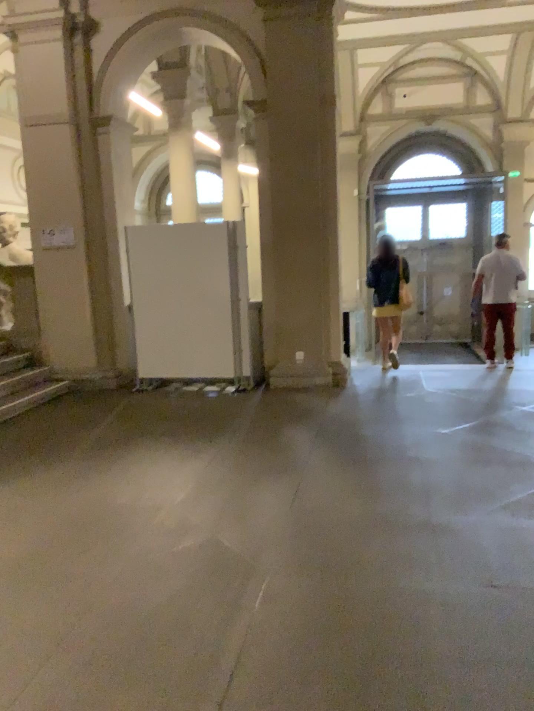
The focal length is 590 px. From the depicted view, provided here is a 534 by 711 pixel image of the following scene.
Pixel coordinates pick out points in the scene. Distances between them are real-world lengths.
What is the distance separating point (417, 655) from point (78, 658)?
1292 millimetres

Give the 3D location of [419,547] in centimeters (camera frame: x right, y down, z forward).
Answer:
(77, 99, 302)

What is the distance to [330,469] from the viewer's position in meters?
4.20

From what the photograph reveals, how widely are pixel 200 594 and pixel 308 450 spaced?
208cm

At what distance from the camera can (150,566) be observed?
2.95 metres

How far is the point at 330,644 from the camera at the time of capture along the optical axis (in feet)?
7.56

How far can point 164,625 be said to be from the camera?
97.3 inches

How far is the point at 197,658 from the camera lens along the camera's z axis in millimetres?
2258

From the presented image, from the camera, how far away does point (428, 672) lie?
2.13 meters

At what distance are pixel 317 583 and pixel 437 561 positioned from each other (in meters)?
0.61

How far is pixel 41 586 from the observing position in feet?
9.18

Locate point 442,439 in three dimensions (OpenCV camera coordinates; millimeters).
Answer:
(1384, 680, 4719)

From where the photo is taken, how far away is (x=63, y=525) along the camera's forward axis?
3.46 metres

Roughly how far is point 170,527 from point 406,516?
1346 mm

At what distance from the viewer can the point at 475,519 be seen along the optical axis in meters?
3.30

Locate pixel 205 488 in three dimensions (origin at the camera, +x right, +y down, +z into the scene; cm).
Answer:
(-41, 90, 393)
